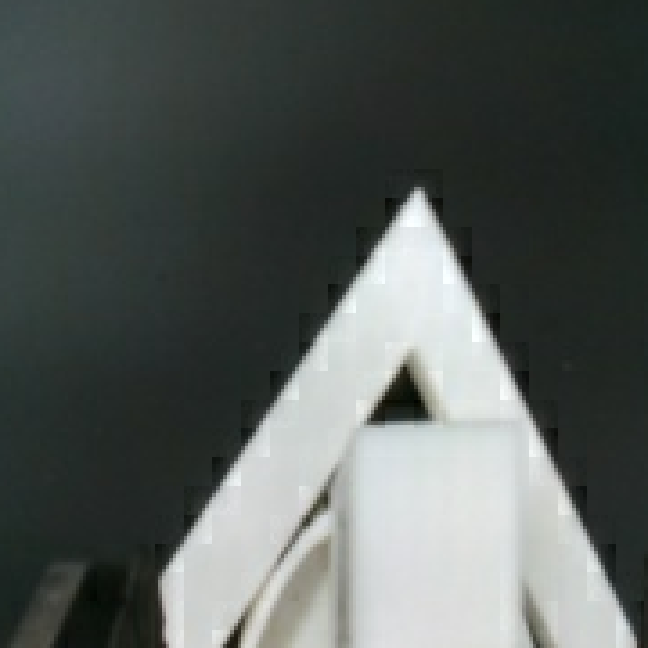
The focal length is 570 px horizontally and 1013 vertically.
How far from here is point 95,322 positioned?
19.9cm

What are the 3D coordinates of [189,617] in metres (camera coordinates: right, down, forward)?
(-0.039, 0.048, 0.170)

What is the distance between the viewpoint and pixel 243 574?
171 millimetres

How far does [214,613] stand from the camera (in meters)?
0.170

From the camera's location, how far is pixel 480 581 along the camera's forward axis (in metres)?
0.110

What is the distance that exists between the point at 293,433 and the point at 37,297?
0.093m

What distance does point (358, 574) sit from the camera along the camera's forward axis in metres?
0.112

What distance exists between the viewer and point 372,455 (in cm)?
11.2

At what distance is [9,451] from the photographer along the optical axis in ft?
0.647

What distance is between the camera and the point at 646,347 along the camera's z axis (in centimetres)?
20.9

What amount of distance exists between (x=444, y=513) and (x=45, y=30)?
0.548 ft

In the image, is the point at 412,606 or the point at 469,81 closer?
the point at 412,606

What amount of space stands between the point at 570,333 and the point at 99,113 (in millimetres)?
175

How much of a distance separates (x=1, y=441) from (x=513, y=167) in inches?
7.30

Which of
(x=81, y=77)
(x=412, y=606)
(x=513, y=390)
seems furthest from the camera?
(x=81, y=77)

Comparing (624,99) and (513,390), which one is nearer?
(513,390)

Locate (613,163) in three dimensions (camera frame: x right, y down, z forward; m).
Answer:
(0.110, -0.034, 0.210)

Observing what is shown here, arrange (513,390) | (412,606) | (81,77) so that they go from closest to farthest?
(412,606) → (513,390) → (81,77)

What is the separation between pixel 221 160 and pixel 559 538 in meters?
0.134

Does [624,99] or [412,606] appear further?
[624,99]

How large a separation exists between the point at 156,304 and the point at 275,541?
66mm

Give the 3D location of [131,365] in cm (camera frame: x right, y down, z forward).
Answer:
(-6.5, 0.8, 20.0)

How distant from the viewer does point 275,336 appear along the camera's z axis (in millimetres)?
202
